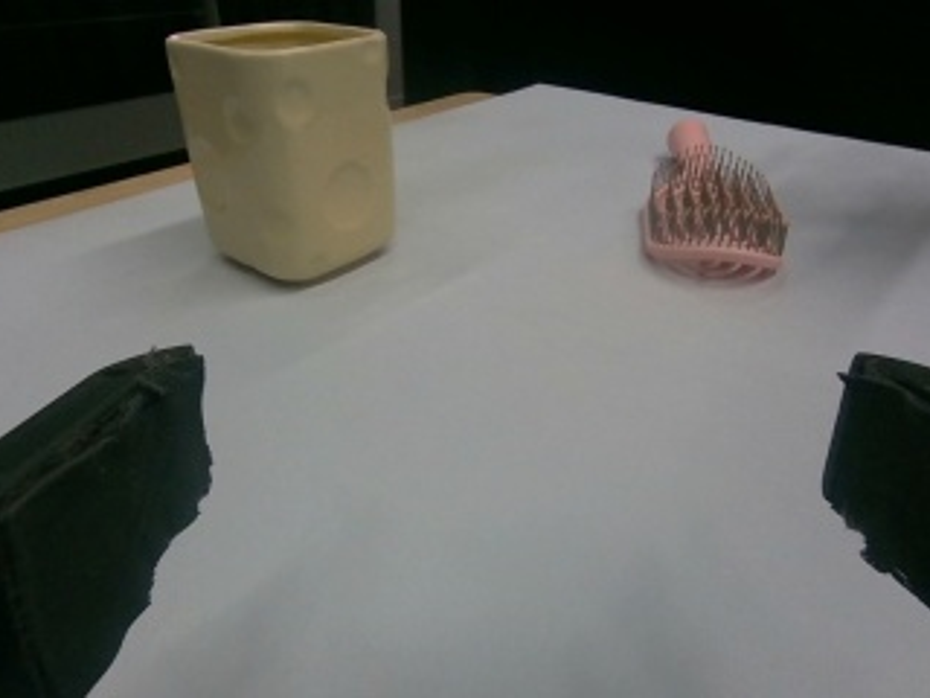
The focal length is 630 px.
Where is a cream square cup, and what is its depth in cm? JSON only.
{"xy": [286, 141], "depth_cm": 27.3}
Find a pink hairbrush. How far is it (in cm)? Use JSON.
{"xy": [713, 213], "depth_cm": 34.3}
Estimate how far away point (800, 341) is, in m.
0.282
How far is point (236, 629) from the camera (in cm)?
16.5
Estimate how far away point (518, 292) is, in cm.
31.7
